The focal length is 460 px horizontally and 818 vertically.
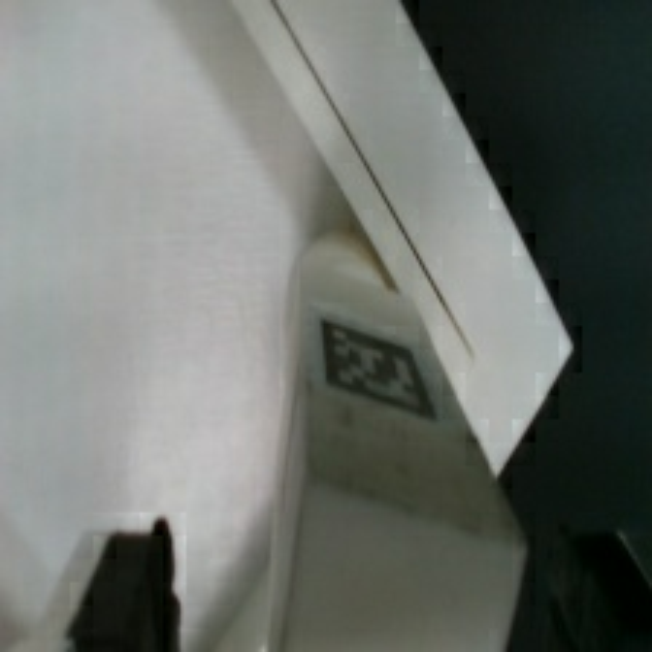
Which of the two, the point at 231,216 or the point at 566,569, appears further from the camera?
the point at 231,216

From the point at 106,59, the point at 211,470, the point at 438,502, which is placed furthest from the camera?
the point at 211,470

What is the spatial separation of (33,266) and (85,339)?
0.019 meters

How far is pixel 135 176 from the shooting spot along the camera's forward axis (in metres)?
0.138

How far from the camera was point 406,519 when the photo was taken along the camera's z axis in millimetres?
60

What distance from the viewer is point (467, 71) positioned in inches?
5.54

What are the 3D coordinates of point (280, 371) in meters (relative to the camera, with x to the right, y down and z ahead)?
(-0.016, 0.009, 0.151)

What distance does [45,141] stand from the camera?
5.27 inches

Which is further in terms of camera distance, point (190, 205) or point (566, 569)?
point (190, 205)

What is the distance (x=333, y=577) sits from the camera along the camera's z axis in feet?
0.200

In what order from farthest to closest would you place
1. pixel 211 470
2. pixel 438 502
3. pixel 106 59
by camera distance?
pixel 211 470 → pixel 106 59 → pixel 438 502

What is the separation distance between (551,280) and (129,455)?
0.144 meters

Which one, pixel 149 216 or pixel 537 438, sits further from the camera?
pixel 537 438

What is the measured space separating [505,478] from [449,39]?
0.288 feet

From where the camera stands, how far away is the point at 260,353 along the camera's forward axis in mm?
150

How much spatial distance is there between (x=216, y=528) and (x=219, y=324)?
0.042 m

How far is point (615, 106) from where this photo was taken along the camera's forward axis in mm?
146

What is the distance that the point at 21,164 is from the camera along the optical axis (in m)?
0.134

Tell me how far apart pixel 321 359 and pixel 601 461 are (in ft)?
0.433

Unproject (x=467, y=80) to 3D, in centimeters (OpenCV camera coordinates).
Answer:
(4.2, -4.1, 14.1)

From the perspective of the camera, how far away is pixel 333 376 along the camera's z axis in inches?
3.13

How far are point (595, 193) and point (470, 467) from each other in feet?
0.347

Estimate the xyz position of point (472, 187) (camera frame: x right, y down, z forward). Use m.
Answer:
(0.037, -0.019, 0.119)
